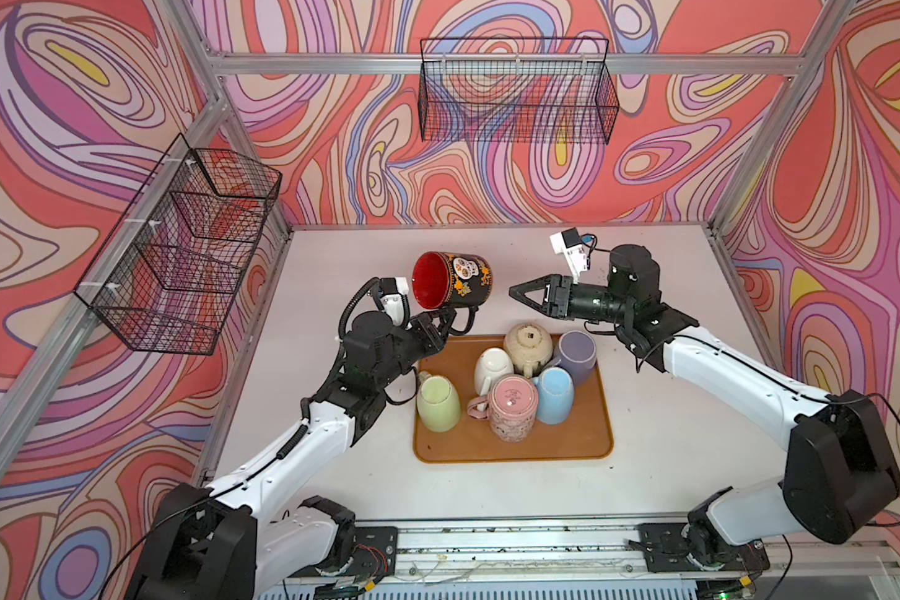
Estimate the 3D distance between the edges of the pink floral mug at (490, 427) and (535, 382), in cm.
11.5
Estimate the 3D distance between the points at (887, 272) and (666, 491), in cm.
52.4
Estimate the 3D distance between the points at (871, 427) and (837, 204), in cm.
56.5
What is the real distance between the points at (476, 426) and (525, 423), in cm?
12.8
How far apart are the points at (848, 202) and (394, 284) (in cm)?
82.9
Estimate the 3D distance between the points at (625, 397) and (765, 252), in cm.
51.4
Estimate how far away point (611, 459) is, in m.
0.854
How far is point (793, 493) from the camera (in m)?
0.468
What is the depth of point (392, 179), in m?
1.155
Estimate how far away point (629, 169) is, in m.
1.145
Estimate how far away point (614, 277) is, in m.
0.649
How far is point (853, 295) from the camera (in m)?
0.810
